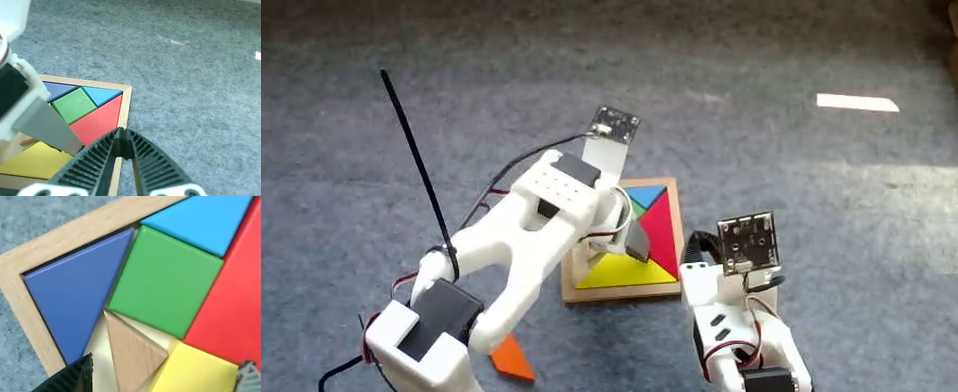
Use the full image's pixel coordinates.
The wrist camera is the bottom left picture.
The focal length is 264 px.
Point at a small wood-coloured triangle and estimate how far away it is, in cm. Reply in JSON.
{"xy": [131, 356], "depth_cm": 12.0}
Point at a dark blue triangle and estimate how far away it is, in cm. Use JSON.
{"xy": [73, 295], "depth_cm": 11.0}
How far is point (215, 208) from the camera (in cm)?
9.8
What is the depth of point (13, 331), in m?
0.126
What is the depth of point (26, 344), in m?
0.128
